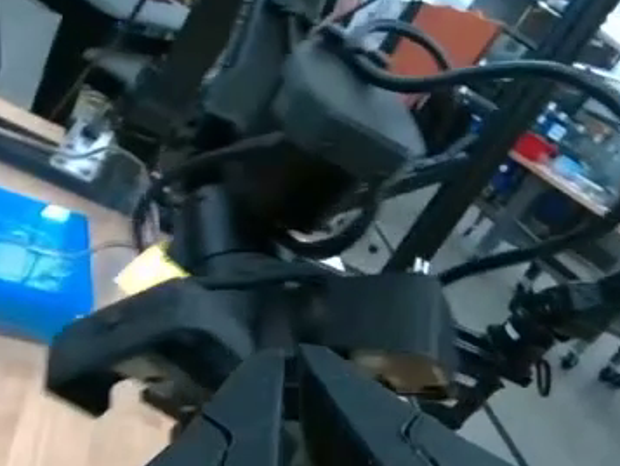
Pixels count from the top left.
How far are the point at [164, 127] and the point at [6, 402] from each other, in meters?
Around 0.344 metres
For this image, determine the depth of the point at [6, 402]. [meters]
Around 0.329 metres
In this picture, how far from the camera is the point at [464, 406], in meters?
Around 0.780 metres
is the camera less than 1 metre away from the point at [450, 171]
Yes
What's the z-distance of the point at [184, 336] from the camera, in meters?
Around 0.147 metres
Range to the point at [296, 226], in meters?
Around 0.243 metres
